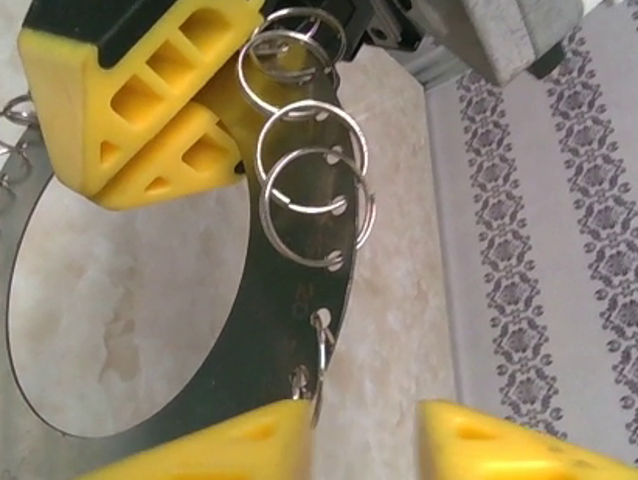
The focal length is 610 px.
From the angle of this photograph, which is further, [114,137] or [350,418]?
[350,418]

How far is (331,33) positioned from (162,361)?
0.318m

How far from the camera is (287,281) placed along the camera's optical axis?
0.123 m

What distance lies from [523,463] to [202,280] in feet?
1.361

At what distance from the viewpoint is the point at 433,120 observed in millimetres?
939

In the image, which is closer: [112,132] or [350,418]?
[112,132]

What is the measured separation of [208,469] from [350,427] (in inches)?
19.49

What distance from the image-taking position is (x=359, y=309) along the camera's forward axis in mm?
612

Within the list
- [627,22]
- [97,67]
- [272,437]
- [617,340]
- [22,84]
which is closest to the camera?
[272,437]

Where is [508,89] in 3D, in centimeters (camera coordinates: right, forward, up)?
(27.7, 86.4, 22.0)

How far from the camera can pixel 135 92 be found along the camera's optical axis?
14.5cm

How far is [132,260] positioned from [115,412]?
10.0 centimetres

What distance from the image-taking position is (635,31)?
29.76 inches

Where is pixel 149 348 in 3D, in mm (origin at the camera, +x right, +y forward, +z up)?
(-111, 418, -71)

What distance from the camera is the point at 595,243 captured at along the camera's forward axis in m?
0.701

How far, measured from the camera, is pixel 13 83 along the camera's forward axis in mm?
398

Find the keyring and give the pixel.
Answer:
(278,334)

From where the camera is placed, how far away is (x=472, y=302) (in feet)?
2.569
